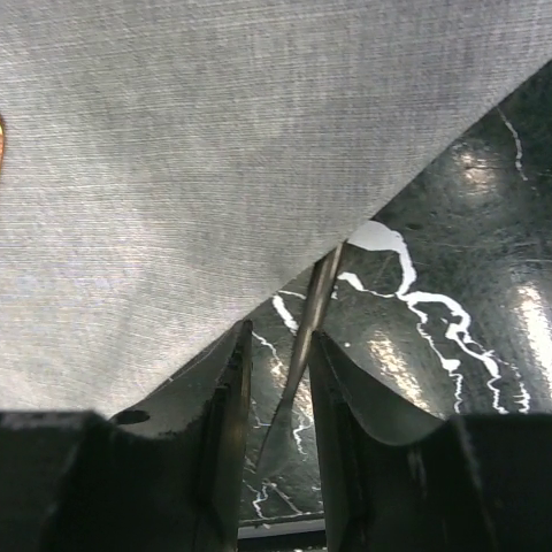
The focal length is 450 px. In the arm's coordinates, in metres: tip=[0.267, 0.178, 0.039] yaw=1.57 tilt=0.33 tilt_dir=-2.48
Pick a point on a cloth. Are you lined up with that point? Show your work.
Cloth: pixel (245, 247)
Going straight down, the gripper lands at: (295, 285)
Error right in the picture ≈ -0.017 m
Error up in the picture ≈ 0.019 m
Picture right, in the arm's axes = (cos(yaw), sin(yaw)) = (cos(1.57), sin(1.57)) = (0.001, 1.000)
Picture up, in the arm's axes = (-sin(yaw), cos(yaw)) = (-1.000, 0.001)
Move = error right × picture right + error up × picture up = -0.017 × (0.001, 1.000) + 0.019 × (-1.000, 0.001) = (-0.019, -0.017) m
Target = tip + move = (0.267, 0.178) + (-0.019, -0.017) = (0.248, 0.161) m
Distance to move = √((-0.019)² + (-0.017)²) = 0.025 m
Lined up (within 0.02 m)? 0.025 ≥ 0.02, so no
